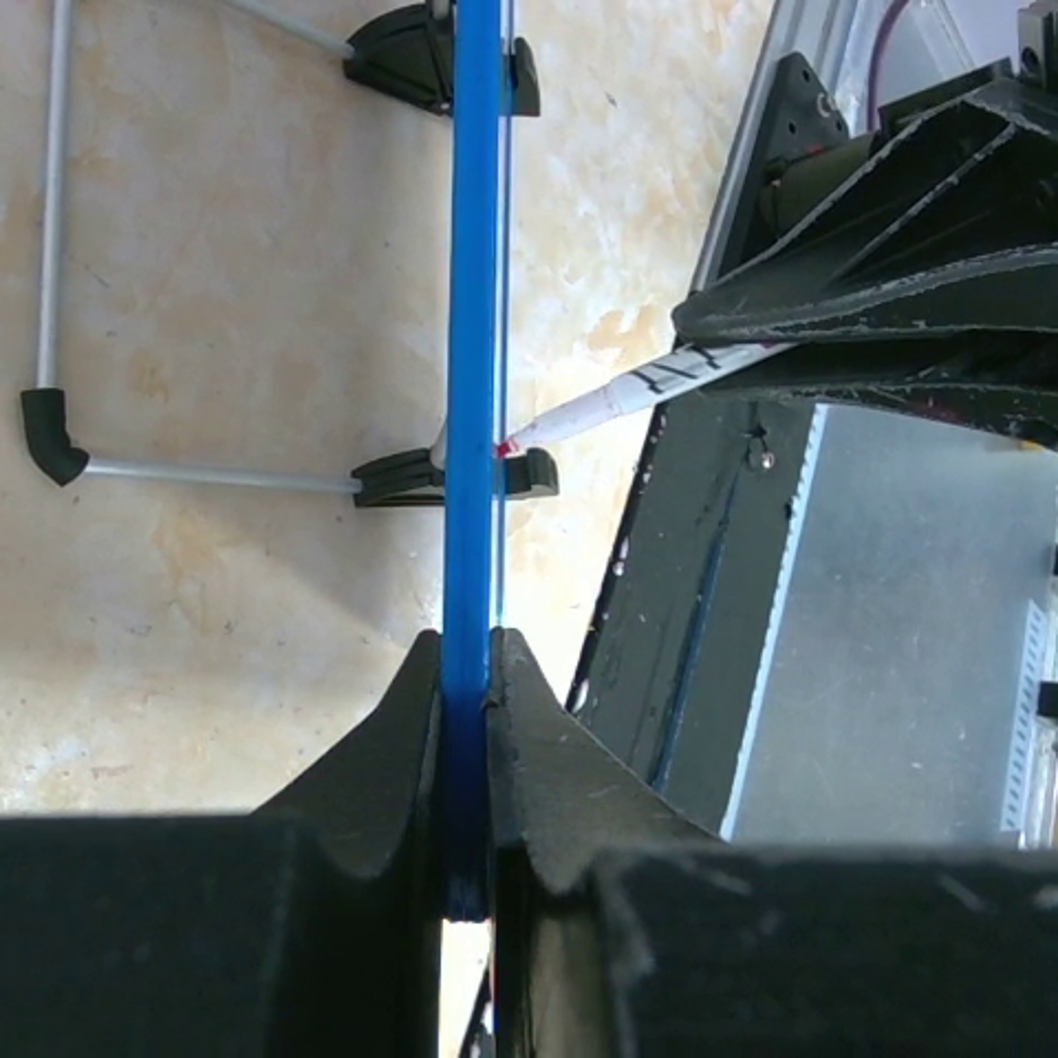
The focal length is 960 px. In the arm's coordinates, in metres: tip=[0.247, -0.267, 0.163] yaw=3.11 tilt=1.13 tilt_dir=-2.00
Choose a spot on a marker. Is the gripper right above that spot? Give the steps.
Marker: at (677, 373)
Spot straight below the gripper: (118, 646)
Gap right in the picture ≈ 0.084 m
Gap up in the picture ≈ 0.066 m
Picture right, in the arm's axes = (cos(yaw), sin(yaw)) = (cos(3.11), sin(3.11)) = (-1.000, 0.032)
Picture up, in the arm's axes = (-sin(yaw), cos(yaw)) = (-0.032, -1.000)
Move = gap right × picture right + gap up × picture up = 0.084 × (-1.000, 0.032) + 0.066 × (-0.032, -1.000) = (-0.086, -0.063) m
Target = tip + move = (0.247, -0.267) + (-0.086, -0.063) = (0.161, -0.330) m
Distance to move = √((-0.086)² + (-0.063)²) = 0.107 m
Lined up (within 0.02 m)? 0.107 ≥ 0.02, so no
